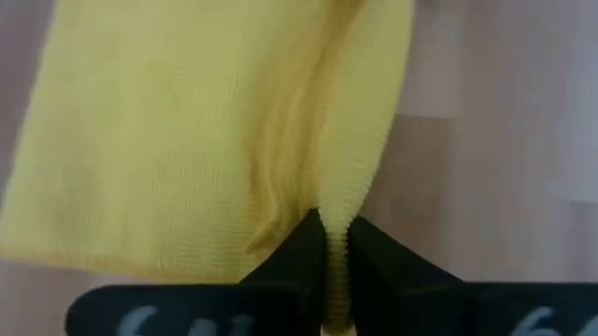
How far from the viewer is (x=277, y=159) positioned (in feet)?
0.355

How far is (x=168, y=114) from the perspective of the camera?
11.3 centimetres

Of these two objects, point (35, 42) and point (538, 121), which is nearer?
point (538, 121)

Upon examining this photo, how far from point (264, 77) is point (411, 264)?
8.3 cm

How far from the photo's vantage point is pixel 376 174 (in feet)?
0.356

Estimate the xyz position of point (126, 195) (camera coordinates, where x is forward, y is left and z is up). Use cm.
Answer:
(11.0, 6.4, -0.9)

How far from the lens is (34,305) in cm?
12.0

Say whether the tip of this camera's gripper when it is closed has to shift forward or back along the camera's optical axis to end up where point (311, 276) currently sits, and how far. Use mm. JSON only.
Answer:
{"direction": "back", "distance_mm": 49}

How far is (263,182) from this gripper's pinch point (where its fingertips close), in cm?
2.8

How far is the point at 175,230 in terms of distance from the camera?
106 mm

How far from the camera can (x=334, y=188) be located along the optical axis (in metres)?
0.100

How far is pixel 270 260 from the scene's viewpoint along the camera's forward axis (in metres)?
0.068

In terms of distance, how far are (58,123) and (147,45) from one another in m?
0.046

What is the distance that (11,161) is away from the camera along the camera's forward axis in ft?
0.415

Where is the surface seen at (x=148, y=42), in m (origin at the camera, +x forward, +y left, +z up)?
(0.117, 0.060, 0.050)

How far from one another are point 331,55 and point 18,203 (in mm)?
130

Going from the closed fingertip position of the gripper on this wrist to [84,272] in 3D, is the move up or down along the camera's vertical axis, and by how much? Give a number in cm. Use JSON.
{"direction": "down", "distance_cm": 2.0}

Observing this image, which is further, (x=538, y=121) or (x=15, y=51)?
(x=15, y=51)

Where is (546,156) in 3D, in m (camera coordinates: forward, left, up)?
(0.105, -0.086, 0.005)

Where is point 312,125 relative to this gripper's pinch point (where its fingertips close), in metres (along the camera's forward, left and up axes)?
(0.001, 0.006, 0.036)

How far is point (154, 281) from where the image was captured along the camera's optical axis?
0.350 feet

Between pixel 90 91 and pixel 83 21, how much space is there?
30 millimetres

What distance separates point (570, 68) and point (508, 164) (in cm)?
4.1

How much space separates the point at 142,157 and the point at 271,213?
2.08 inches

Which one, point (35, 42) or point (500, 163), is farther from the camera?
point (35, 42)
